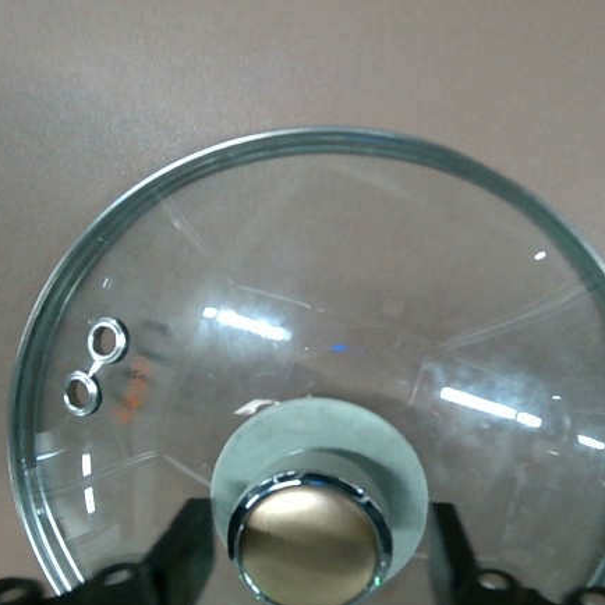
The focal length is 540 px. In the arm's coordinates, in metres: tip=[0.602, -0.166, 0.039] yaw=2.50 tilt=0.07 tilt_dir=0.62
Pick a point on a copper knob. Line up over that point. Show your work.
Copper knob: pixel (310, 544)
Spot straight below the gripper: (320, 544)
Offset right in the image ≈ 0.000 m
Offset up in the image ≈ 0.015 m
Image right, in the arm's axes = (cos(yaw), sin(yaw)) = (cos(2.50), sin(2.50)) = (-0.801, 0.598)
Image up, in the arm's axes = (-sin(yaw), cos(yaw)) = (-0.598, -0.801)
Move = offset right × image right + offset up × image up = 0.000 × (-0.801, 0.598) + 0.015 × (-0.598, -0.801) = (-0.009, -0.012) m
Target = tip + move = (0.602, -0.166) + (-0.009, -0.012) = (0.593, -0.178) m
Length of the move = √((-0.009)² + (-0.012)²) = 0.015 m
Lined up to begin with (within 0.02 m)? 0.015 < 0.02, so yes
